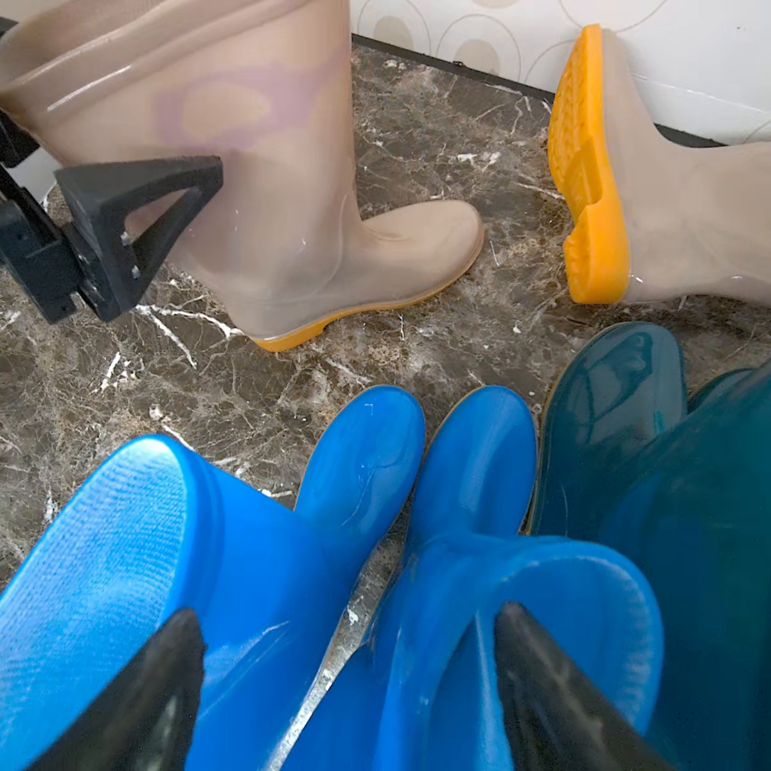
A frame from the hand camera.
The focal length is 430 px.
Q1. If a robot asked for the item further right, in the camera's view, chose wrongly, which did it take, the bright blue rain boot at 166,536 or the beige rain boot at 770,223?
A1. the bright blue rain boot

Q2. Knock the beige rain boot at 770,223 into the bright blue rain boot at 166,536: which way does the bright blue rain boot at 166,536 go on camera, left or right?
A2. left

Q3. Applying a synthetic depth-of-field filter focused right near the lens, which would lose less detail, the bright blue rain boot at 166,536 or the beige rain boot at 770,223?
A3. the bright blue rain boot

